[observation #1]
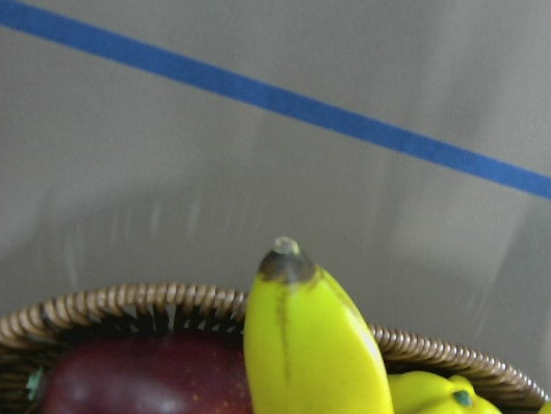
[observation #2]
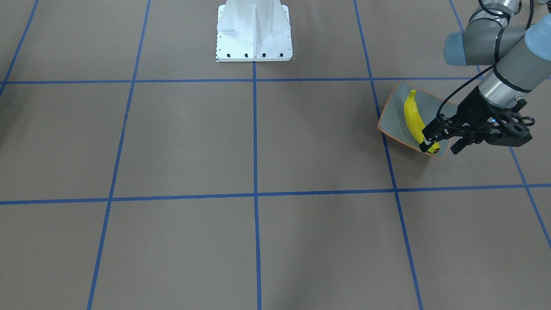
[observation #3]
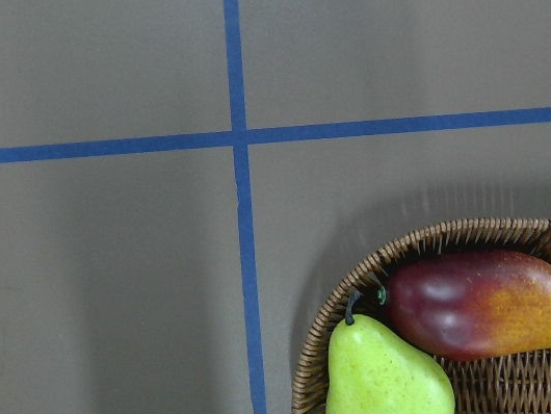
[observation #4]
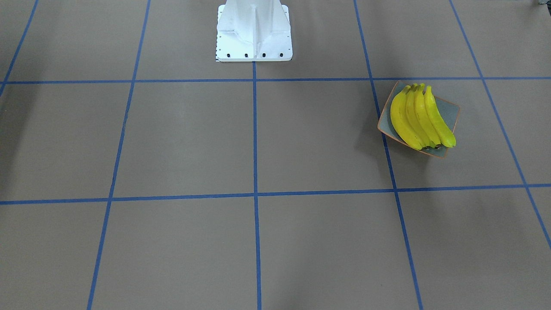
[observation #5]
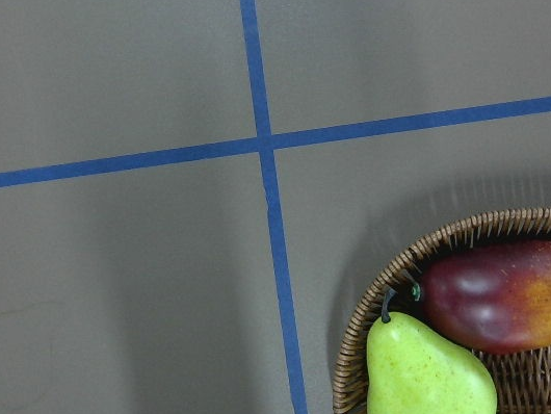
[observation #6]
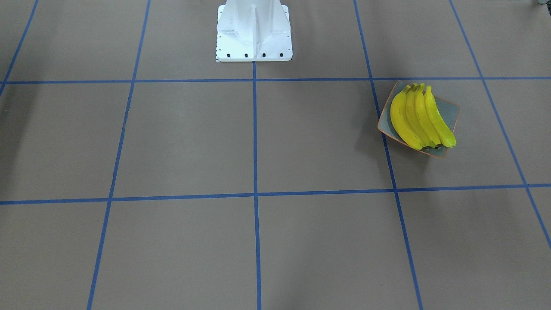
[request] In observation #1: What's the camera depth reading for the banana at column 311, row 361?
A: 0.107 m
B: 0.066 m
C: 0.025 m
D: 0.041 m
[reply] A
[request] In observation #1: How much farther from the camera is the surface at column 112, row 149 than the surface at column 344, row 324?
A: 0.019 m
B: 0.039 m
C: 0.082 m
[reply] C
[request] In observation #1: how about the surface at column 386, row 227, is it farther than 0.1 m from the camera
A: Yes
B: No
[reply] A
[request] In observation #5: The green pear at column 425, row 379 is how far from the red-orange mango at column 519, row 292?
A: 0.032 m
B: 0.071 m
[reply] B
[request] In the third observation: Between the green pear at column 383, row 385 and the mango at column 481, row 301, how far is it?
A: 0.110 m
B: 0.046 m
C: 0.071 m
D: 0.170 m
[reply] C
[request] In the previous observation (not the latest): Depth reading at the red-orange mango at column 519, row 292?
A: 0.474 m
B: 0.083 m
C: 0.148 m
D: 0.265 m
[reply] D
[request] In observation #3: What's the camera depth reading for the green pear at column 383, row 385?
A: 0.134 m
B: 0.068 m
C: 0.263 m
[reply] C
